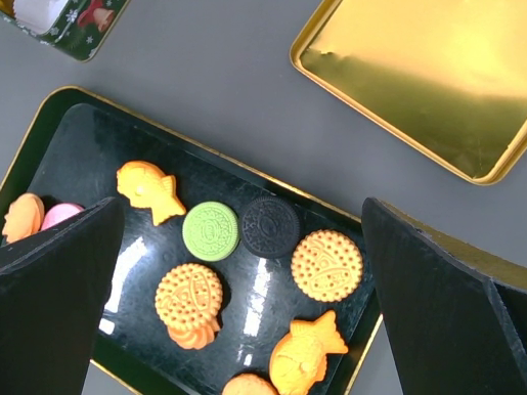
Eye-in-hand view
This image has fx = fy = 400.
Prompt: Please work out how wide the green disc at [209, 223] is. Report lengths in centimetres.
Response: Around 4.3 cm

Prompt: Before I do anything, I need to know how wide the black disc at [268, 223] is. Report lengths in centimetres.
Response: Around 4.4 cm

